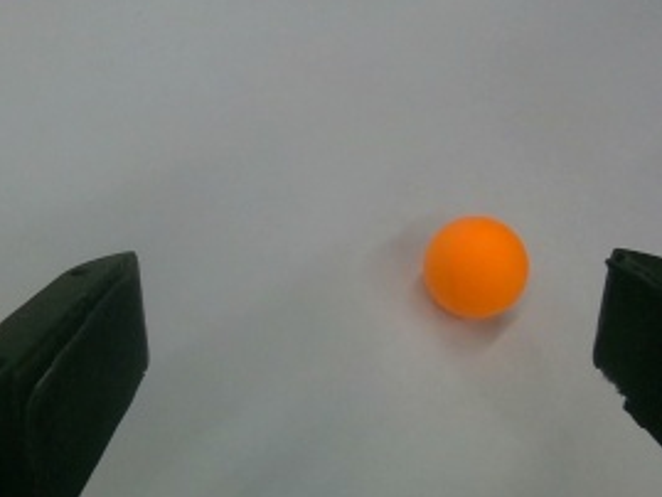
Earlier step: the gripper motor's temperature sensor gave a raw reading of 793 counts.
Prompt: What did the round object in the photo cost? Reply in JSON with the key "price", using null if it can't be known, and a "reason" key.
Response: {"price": null, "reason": "The price can't be told from the photo."}

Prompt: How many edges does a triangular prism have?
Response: A triangular prism has nine edges.

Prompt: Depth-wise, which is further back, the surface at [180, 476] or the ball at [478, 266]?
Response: ball at [478, 266]

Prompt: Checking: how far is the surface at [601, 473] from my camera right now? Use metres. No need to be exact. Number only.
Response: 0.20

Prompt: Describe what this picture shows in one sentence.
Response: An orange ball rests on a plain pale grey surface, with the dark fingers of a gripper at the left and right edges.

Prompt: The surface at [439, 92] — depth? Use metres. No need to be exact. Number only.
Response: 0.31

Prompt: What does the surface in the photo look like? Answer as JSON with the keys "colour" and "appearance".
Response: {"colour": "pale grey", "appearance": "plain and smooth"}

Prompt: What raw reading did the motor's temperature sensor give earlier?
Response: 793 counts

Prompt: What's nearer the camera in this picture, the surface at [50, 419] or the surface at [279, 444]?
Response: surface at [50, 419]

